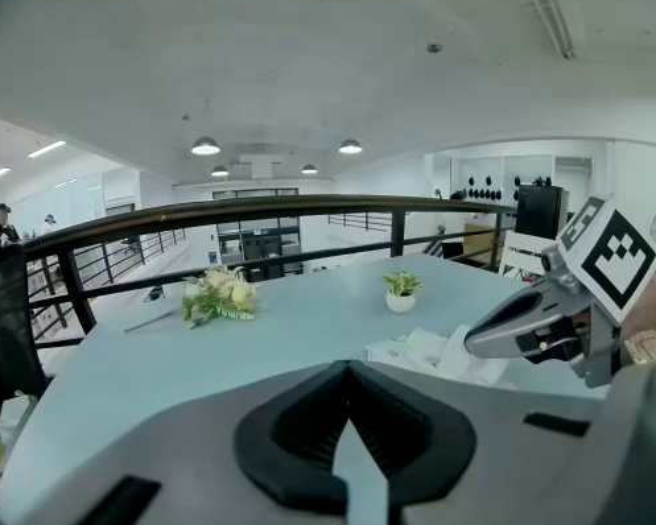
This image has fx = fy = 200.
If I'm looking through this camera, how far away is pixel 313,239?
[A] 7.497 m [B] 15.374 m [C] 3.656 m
A
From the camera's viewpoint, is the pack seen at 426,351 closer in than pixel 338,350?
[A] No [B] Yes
B
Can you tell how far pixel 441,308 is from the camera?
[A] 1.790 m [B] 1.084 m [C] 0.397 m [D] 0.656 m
C
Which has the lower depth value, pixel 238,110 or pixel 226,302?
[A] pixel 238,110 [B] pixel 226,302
B
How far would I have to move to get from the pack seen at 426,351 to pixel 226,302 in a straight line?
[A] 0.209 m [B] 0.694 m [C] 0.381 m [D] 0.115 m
C
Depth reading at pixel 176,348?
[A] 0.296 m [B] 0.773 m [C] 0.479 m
A
